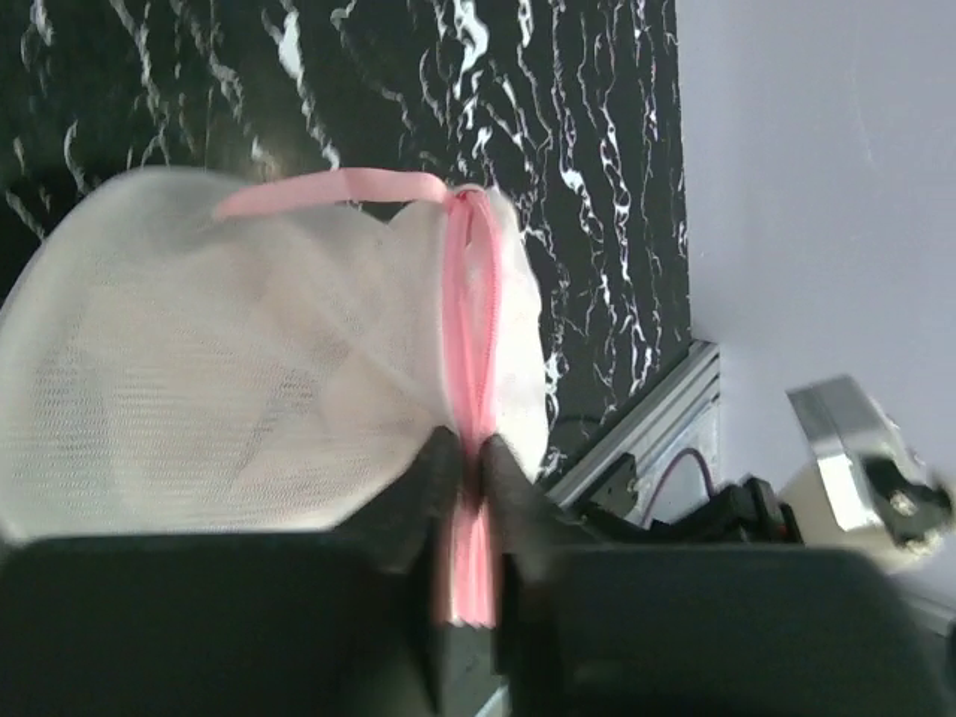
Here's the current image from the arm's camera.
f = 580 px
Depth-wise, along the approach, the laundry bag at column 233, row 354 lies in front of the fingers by 5.9 cm.
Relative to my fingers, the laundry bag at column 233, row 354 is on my left.
